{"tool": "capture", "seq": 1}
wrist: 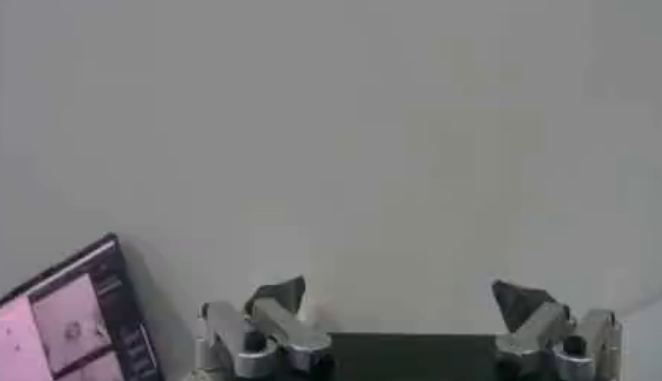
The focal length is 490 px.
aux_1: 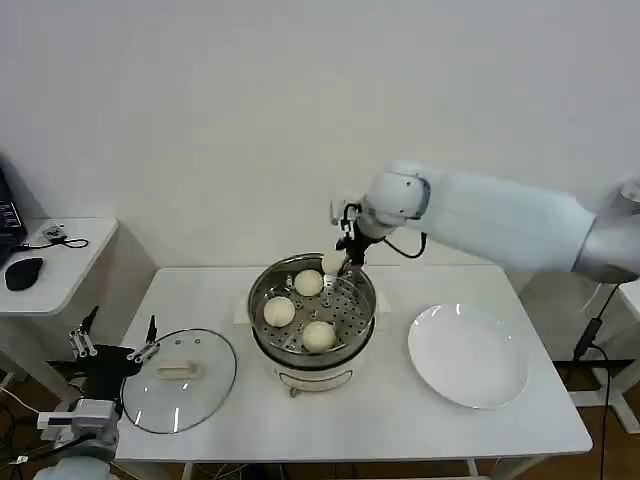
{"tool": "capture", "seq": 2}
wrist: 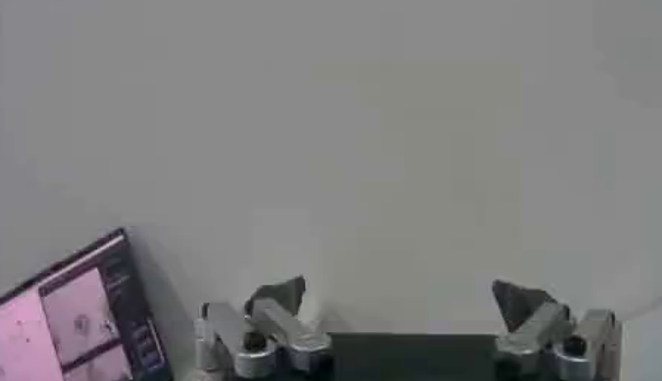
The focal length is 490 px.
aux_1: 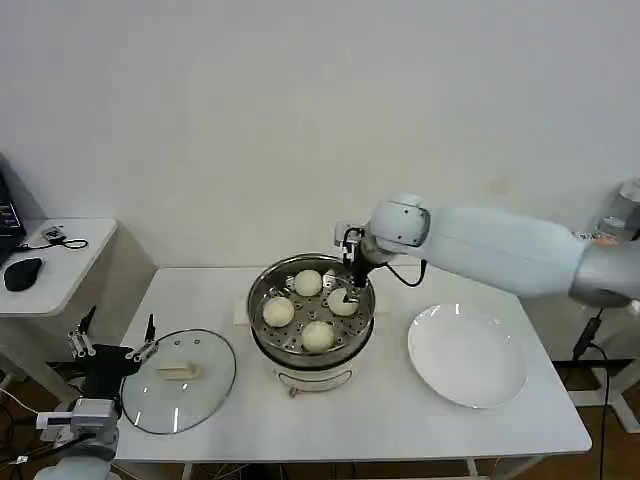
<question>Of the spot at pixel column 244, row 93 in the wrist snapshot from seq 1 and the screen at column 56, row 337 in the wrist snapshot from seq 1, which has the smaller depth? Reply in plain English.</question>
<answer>The spot at pixel column 244, row 93 in the wrist snapshot from seq 1, by the look of it.</answer>
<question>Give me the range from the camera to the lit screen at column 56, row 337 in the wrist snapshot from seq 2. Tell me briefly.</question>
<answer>Roughly 892 millimeters from the viewpoint.</answer>
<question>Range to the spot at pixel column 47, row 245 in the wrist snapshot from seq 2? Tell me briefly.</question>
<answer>The depth is 905 millimeters.</answer>
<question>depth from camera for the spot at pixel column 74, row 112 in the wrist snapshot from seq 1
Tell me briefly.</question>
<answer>That's 817 millimeters.</answer>
